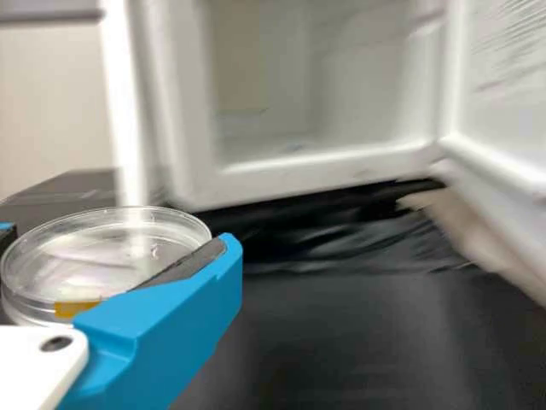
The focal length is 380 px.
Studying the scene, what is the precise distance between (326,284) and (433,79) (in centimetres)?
28.6

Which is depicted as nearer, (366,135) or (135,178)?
(135,178)

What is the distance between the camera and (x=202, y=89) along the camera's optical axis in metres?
0.318

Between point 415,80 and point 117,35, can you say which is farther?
point 415,80

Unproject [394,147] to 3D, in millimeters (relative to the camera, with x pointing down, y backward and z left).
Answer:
(-65, -437, -138)

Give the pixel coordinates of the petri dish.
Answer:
(101, 256)

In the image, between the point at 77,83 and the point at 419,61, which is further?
the point at 77,83

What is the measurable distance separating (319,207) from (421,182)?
137 mm

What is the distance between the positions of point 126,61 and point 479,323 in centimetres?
34.4

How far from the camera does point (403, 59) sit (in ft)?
1.589

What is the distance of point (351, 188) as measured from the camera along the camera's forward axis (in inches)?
16.91

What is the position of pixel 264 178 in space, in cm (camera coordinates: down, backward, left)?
(-2.5, -35.9, 0.8)

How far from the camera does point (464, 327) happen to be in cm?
26.2

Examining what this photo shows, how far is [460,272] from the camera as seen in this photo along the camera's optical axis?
330 millimetres

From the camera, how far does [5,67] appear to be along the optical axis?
1016 mm

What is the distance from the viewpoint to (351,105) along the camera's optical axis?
56.2 cm

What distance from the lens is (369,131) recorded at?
0.535 meters

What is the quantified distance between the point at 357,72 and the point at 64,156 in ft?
2.939
